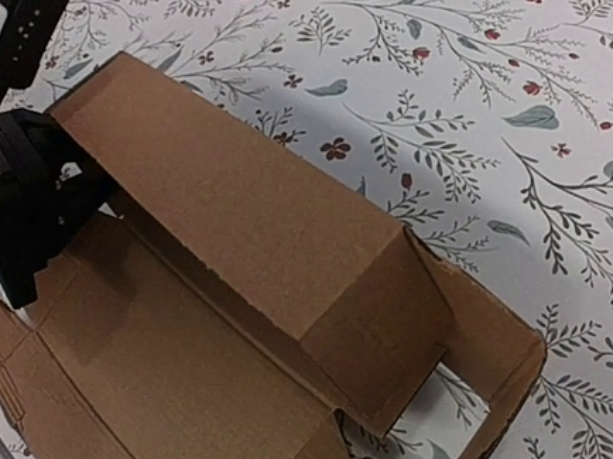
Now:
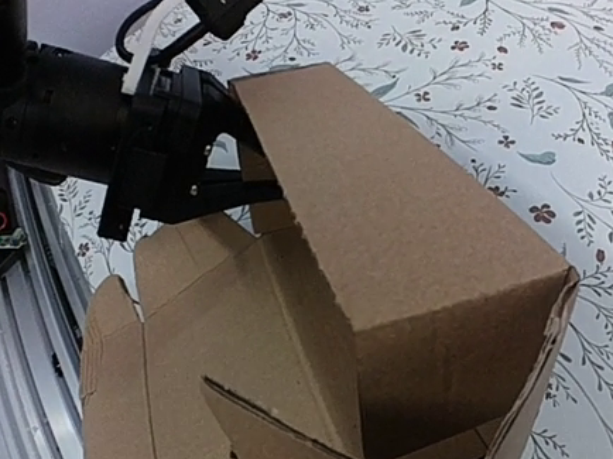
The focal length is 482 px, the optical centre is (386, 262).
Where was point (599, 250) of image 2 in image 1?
[405, 175]
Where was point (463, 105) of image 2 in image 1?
[248, 54]
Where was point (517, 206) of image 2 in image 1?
[307, 149]
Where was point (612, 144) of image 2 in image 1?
[413, 54]
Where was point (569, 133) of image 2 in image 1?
[363, 54]
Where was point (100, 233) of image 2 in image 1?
moved
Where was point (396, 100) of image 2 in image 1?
[180, 70]
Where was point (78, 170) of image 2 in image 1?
moved
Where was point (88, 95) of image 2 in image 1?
moved
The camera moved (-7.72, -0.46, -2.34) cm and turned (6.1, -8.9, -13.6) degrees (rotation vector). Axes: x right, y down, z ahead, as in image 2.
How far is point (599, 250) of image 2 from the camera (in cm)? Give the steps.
Same point in image 1: (405, 175)
Lens distortion: too large to triangulate
Estimated depth ≈ 28.9 cm
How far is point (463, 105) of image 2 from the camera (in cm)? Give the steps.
Same point in image 1: (248, 54)
Lens distortion: too large to triangulate
Estimated depth ≈ 36.9 cm
